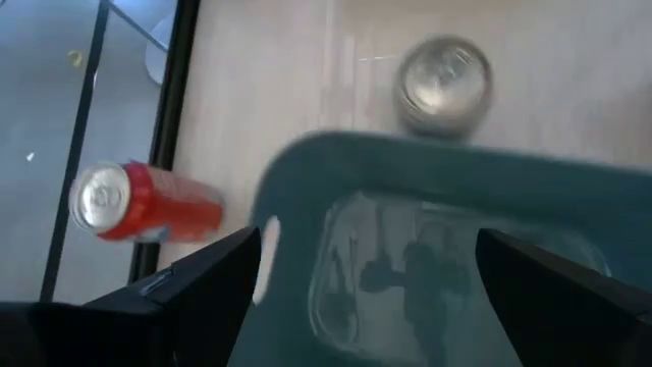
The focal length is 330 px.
> Which half, top or bottom, does the silver can at pixel (443, 82) occupy after the frame is given a three-quarter turn clockwise?
top
> Would a robot that believes the silver can at pixel (443, 82) is further right than the red can at pixel (143, 201) in this view be mistaken?
no
